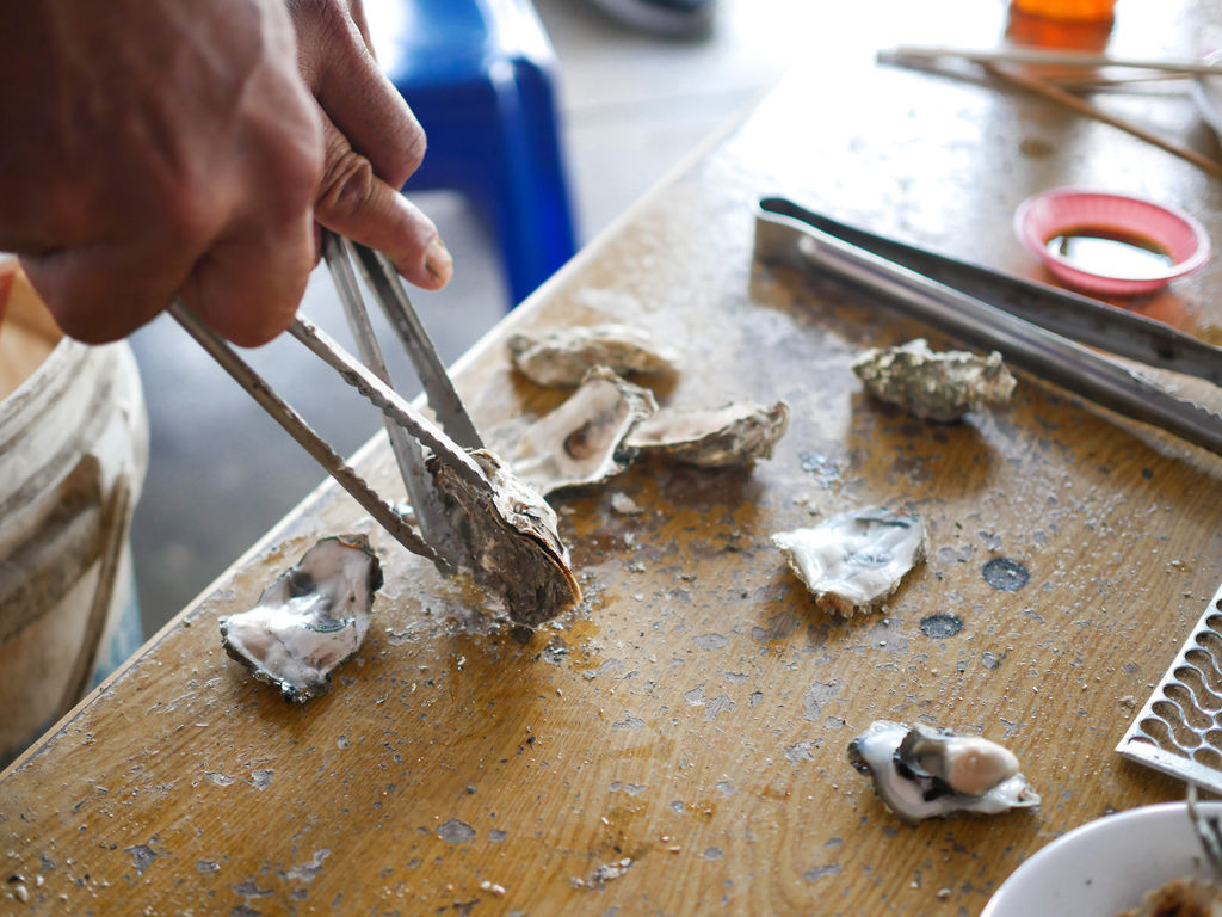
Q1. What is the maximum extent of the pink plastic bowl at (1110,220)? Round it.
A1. 9 centimeters

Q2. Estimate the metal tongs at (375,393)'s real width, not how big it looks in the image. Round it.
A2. 5 centimeters

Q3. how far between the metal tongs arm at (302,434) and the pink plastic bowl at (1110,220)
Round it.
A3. 40 centimeters

